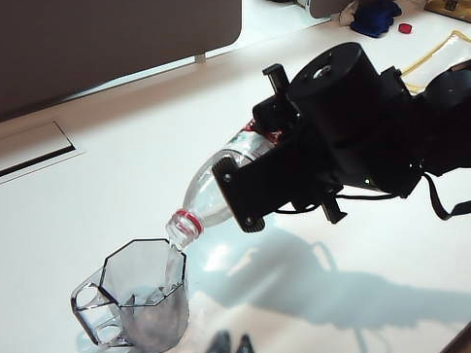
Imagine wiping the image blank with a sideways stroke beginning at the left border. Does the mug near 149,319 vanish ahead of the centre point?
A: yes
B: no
A: yes
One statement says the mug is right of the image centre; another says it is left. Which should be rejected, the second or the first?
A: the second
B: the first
B: the first
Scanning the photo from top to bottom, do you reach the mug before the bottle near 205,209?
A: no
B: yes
A: no
